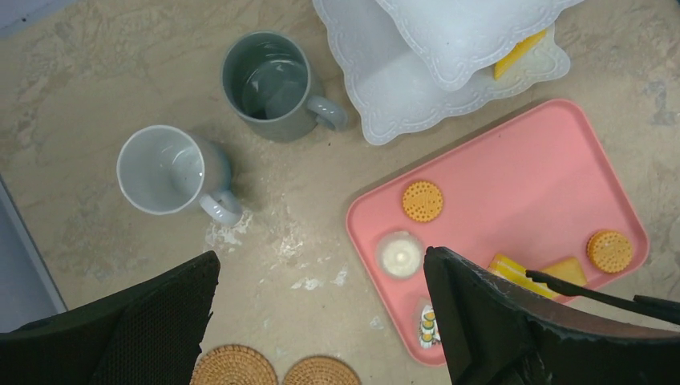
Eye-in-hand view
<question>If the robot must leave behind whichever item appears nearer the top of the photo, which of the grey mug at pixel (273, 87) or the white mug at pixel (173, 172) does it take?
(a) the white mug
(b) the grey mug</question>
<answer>a</answer>
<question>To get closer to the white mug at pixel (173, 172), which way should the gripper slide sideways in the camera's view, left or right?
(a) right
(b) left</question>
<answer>b</answer>
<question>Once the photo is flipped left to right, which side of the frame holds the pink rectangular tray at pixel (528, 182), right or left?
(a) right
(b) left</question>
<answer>b</answer>
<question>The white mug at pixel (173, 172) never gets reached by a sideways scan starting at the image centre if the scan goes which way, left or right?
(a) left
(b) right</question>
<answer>b</answer>
